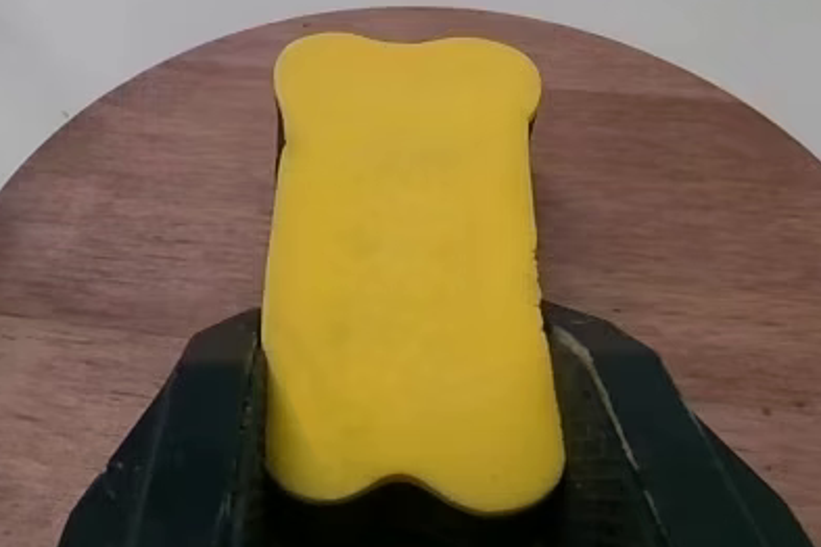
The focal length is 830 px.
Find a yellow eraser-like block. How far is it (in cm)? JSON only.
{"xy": [406, 345], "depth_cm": 8.5}
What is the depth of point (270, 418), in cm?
8.1
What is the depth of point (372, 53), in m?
0.111
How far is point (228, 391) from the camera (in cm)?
7.5
